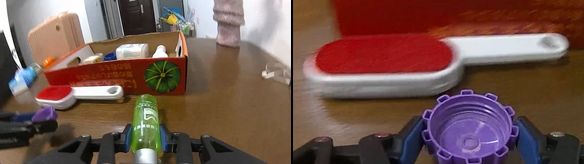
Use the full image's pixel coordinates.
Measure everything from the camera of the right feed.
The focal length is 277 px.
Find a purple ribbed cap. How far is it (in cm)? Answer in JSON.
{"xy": [469, 136], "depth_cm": 15.1}
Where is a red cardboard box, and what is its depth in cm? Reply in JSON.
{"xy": [483, 18], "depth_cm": 25.0}
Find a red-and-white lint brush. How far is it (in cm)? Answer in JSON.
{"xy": [413, 62], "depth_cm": 21.5}
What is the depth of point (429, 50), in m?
0.228
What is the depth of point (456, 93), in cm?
23.0
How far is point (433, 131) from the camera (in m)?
0.143
